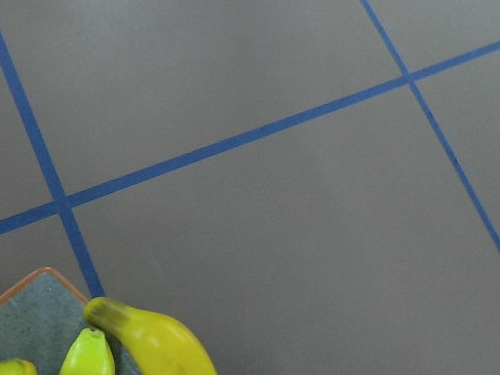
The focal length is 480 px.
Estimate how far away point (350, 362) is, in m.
0.395
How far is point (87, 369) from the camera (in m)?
0.260
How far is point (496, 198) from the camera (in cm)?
50.5
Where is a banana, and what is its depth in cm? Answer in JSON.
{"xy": [174, 362], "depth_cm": 24.9}
